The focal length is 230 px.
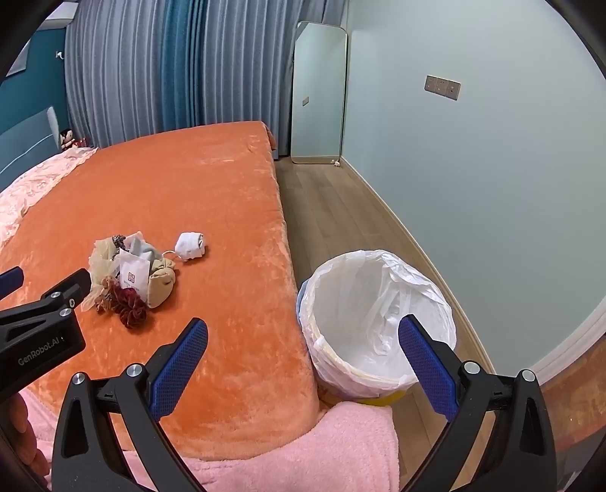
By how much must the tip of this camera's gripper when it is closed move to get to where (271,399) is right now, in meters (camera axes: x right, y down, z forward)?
(-0.044, 0.151, 0.132)

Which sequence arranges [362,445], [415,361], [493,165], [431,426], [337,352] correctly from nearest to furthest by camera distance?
1. [415,361]
2. [362,445]
3. [337,352]
4. [431,426]
5. [493,165]

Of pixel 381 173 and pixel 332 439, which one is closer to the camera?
pixel 332 439

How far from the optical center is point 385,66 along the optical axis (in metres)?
1.15

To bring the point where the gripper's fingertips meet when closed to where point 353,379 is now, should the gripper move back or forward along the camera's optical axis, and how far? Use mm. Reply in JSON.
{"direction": "forward", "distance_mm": 132}

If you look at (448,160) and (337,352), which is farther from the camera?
(448,160)

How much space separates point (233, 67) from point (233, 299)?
2.05m

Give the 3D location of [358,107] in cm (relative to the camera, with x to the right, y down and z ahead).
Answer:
(45.2, -123.6, 166.2)

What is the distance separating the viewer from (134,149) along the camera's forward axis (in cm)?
105.7

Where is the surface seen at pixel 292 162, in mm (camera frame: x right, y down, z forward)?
(-112, -882, 2125)

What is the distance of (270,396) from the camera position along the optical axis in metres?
0.26

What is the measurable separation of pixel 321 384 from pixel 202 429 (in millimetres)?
215

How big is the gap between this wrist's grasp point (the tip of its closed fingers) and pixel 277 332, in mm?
226

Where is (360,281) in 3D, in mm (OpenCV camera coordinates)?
(112, 53, 459)

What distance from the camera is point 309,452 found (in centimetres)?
19.8

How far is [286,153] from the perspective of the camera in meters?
2.13

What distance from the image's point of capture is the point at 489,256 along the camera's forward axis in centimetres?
73.6

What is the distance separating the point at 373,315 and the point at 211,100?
208.9cm

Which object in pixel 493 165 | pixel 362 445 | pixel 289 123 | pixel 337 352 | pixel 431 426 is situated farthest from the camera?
pixel 289 123

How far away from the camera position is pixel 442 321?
0.34 m

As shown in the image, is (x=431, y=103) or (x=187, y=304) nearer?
(x=187, y=304)

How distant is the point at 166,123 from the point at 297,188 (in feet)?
4.53

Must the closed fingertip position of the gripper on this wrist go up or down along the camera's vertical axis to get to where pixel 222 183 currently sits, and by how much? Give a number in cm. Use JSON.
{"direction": "up", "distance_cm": 26.0}

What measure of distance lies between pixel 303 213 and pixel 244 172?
29.41 inches

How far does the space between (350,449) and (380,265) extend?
32.6cm

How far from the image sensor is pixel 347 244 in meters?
1.28

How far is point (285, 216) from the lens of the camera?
1.43 m
